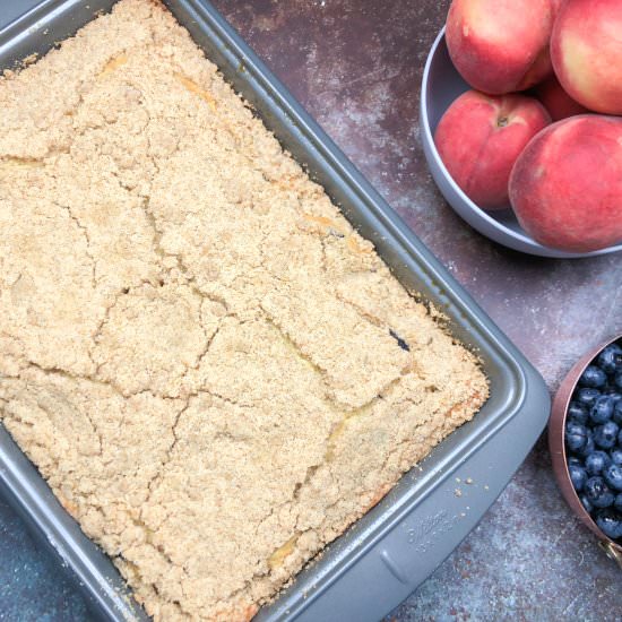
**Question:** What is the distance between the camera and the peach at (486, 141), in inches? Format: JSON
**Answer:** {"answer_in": 26.1}

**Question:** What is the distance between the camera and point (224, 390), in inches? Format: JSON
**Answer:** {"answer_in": 25.1}

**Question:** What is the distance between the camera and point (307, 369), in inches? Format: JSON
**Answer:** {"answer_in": 25.3}

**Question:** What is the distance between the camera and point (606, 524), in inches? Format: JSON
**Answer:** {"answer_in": 26.8}

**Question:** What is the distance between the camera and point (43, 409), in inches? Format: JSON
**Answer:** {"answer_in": 24.8}

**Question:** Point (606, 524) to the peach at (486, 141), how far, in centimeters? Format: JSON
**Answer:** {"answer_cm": 22.2}

